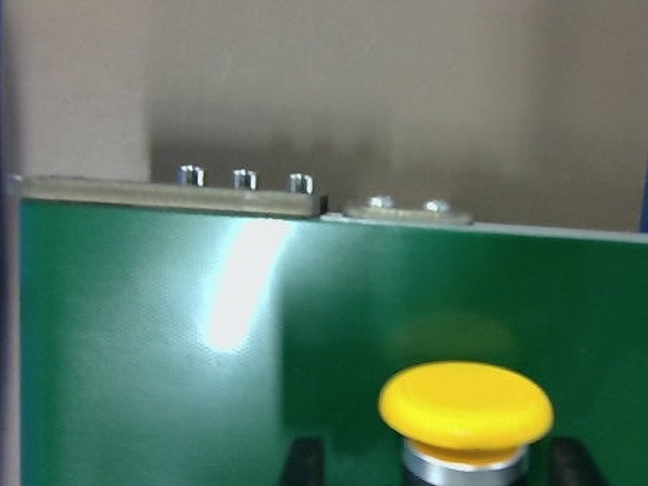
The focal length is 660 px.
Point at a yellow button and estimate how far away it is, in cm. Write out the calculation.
Location: (468, 409)
Edge pixels: (380, 411), (552, 411)
Apparent span = 552 − 380 = 172 px
Actual span ≈ 4.1 cm
Distance = focal length × actual span / apparent span = 660 × 4.1 / 172 = 15.7 cm
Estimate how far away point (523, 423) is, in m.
0.153
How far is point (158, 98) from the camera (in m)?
0.234
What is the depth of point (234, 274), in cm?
17.1
